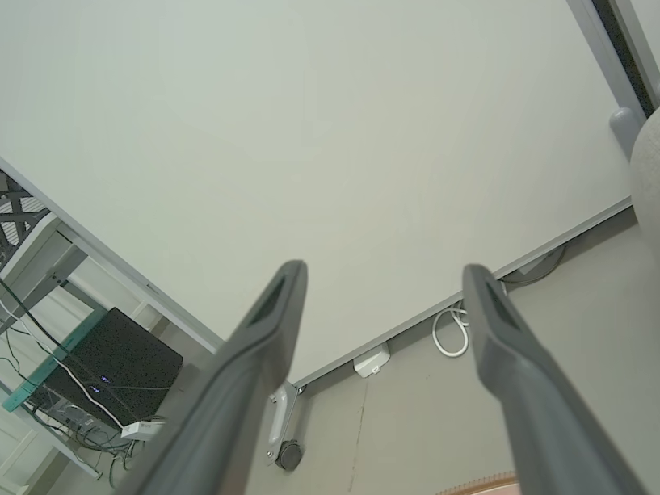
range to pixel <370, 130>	69.5 cm
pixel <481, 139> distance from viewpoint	66.6 cm
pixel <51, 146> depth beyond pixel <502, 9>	26.1 cm
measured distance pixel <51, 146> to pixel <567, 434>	97.9 cm
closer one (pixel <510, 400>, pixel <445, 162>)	pixel <510, 400>
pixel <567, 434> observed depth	5.9 cm
